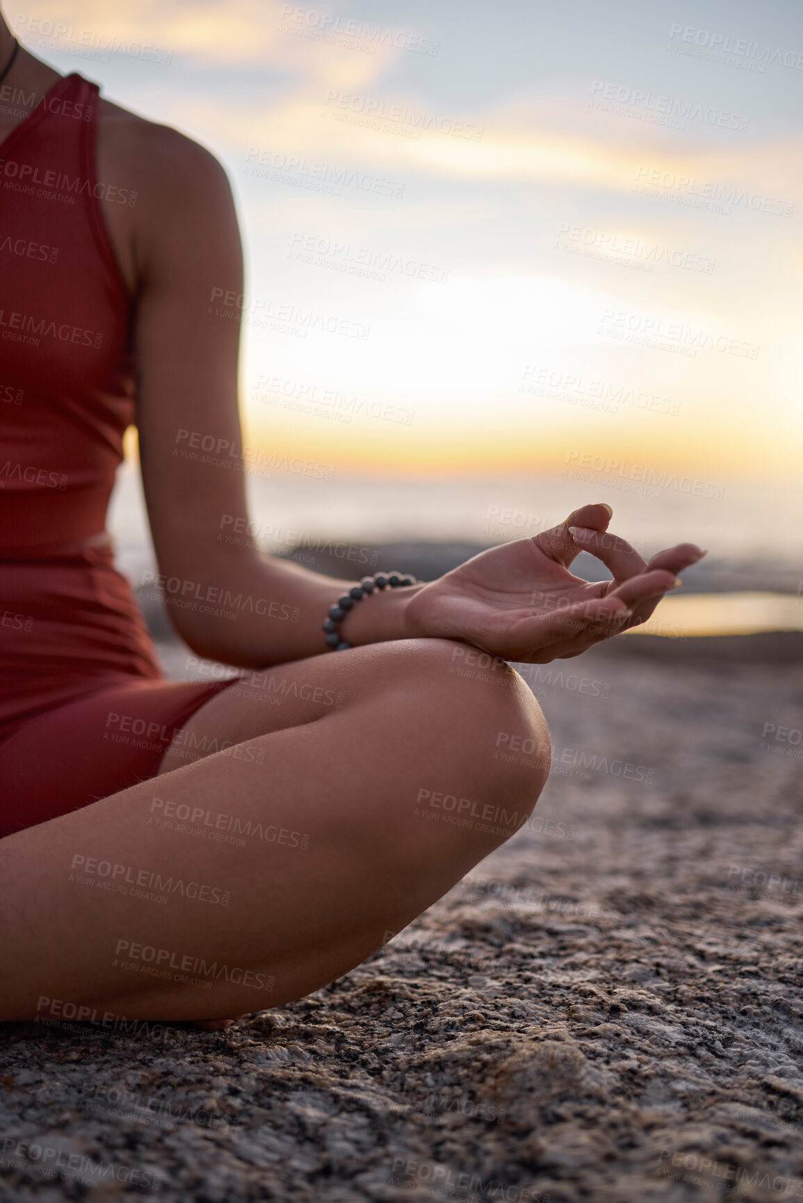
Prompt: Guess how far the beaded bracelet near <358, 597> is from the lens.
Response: About 79.5 cm from the camera.

